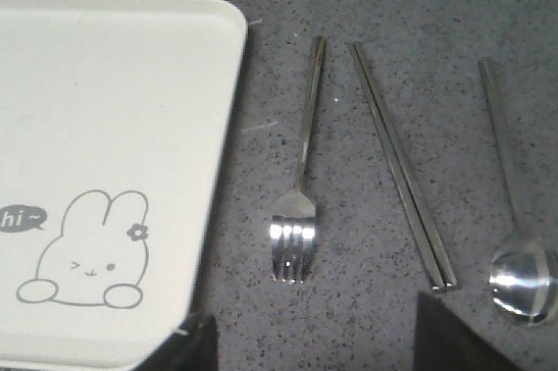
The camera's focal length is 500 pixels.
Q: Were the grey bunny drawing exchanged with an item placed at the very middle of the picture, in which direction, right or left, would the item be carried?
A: Left.
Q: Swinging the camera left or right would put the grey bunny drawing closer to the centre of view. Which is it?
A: Left.
